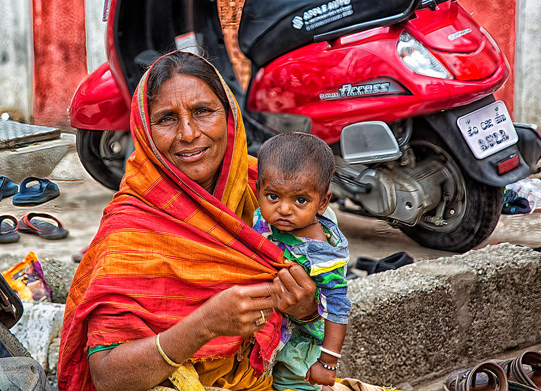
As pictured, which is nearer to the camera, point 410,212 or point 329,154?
point 329,154

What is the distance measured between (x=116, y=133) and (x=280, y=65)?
4.58 ft

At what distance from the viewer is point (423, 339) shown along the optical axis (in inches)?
114

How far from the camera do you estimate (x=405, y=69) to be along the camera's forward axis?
3.52 m

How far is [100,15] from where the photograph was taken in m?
5.20

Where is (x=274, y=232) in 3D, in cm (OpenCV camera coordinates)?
(1, 10, 174)

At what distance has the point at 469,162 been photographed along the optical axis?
11.8 ft

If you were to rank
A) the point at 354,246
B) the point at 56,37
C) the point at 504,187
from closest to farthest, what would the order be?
the point at 504,187, the point at 354,246, the point at 56,37

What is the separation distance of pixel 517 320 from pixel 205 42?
2.53m

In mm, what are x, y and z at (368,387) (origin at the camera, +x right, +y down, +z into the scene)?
(287, 560, 1868)

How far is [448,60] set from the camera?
11.5 ft

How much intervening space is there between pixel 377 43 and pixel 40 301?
2235 millimetres

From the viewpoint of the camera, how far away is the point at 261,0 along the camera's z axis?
3863 millimetres

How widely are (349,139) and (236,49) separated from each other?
1.88 meters

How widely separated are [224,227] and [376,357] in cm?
140

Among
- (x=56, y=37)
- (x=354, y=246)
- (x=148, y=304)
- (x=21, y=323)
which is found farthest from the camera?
(x=56, y=37)

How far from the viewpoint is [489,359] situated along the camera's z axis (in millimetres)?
3192

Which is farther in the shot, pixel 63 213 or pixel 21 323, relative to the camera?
pixel 63 213

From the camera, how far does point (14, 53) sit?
17.2 ft

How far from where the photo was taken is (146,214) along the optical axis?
1.58 m

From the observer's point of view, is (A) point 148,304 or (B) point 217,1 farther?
(B) point 217,1

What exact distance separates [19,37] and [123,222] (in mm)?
4297

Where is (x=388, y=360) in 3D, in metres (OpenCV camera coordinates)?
(0.52, 0.72, 2.79)
